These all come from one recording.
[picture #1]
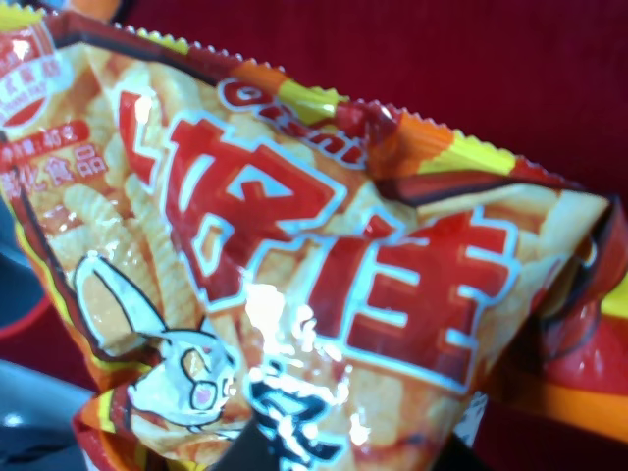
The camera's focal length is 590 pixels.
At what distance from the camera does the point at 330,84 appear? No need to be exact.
26 centimeters.

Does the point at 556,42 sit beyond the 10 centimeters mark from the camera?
Yes.

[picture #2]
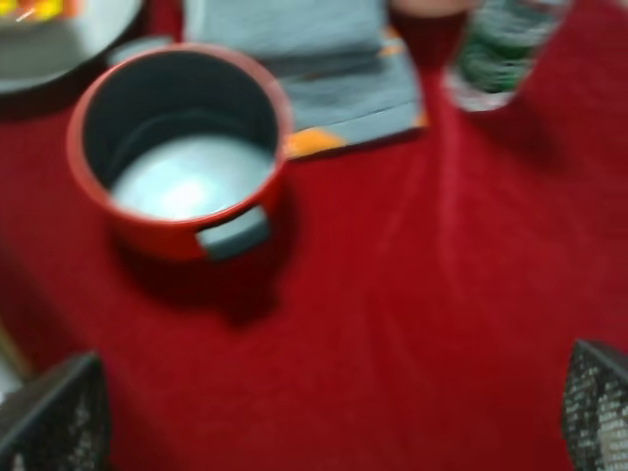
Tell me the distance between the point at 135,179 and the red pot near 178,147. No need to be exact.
4 centimeters.

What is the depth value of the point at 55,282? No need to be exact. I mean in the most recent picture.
42 centimeters.

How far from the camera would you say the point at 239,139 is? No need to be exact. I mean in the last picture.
48 centimeters.

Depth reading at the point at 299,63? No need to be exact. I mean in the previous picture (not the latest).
26 centimeters.

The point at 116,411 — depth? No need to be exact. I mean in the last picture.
39 centimeters.

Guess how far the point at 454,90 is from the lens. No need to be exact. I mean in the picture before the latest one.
25 centimeters.

